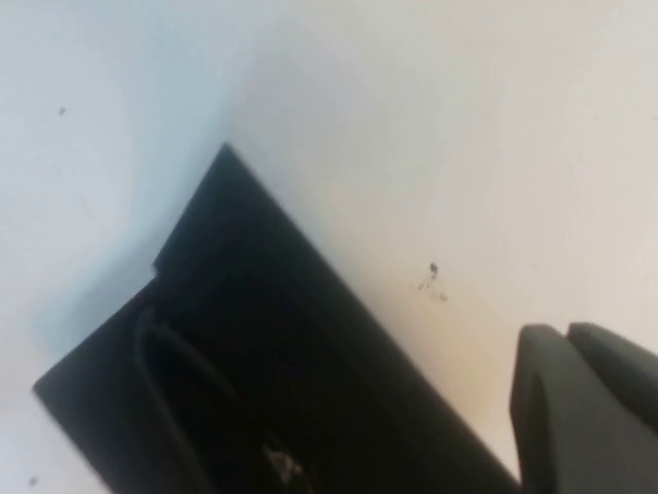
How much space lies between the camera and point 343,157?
0.272 meters

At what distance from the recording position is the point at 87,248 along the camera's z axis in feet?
0.963

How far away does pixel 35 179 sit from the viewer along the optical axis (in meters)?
0.302

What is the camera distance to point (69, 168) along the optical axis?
0.298 m

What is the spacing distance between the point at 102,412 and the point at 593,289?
0.671ft

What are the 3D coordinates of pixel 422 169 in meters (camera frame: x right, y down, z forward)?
(0.041, -0.040, 0.271)

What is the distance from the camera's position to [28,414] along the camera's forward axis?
0.282 metres

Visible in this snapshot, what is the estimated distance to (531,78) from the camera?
267 mm

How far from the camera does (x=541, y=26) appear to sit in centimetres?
27.6

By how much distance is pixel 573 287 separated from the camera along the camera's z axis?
26.0 centimetres

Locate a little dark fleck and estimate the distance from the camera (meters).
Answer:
(433, 267), 0.273 meters

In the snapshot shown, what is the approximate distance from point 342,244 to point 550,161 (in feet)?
0.314

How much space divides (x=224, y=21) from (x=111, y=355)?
6.14 inches

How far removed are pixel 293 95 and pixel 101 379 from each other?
14.4cm

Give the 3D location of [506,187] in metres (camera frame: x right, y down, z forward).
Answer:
(0.077, -0.031, 0.270)
